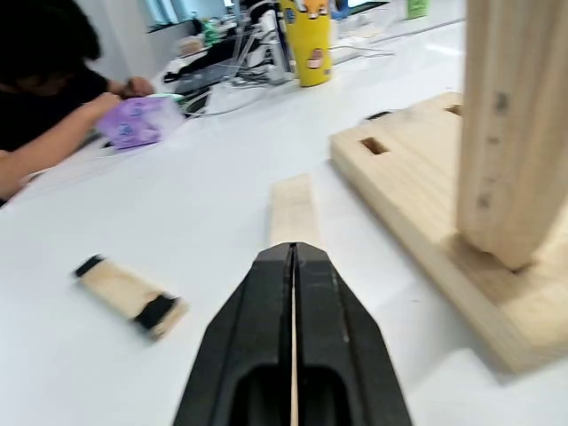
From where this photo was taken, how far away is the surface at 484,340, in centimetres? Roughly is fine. 13 cm
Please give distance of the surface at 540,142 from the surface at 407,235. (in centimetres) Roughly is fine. 9 cm
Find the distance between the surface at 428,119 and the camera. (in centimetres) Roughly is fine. 25 cm
